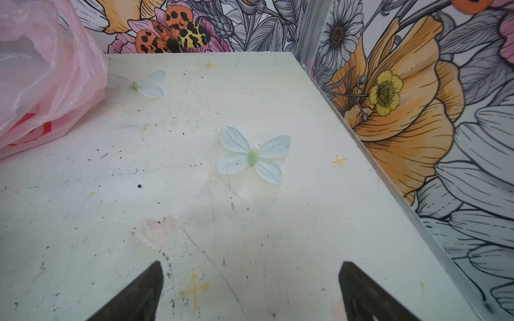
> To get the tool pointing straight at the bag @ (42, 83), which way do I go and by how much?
Left: 22.9 centimetres and up: 7.9 centimetres
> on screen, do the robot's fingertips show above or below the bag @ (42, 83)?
Below
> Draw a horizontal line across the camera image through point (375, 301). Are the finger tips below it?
No
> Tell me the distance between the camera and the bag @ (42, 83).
Approx. 20.0 centimetres
